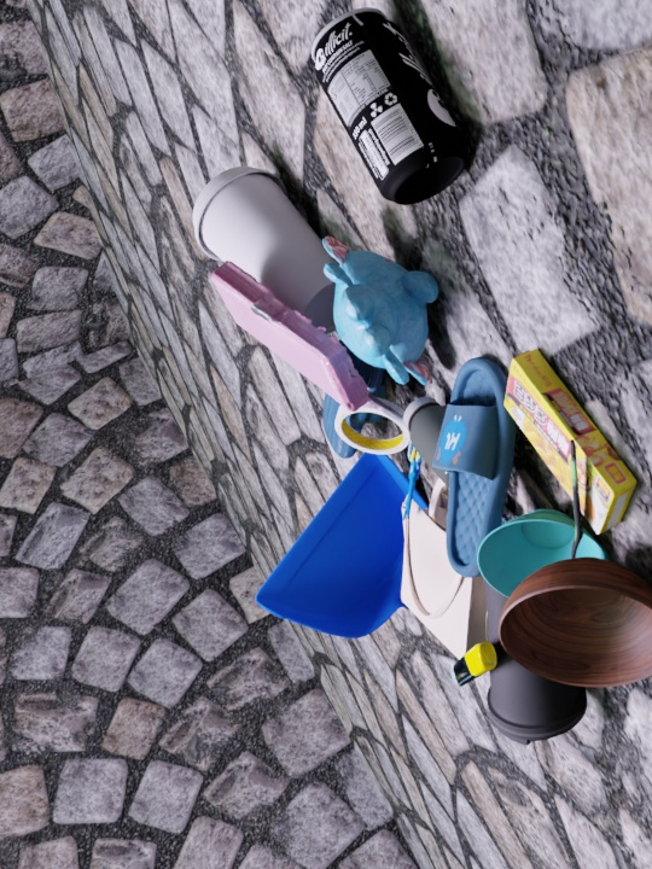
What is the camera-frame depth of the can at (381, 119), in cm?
90.9
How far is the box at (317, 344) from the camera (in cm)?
126.0
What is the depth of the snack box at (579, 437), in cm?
93.8
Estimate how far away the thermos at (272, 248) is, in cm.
134.8
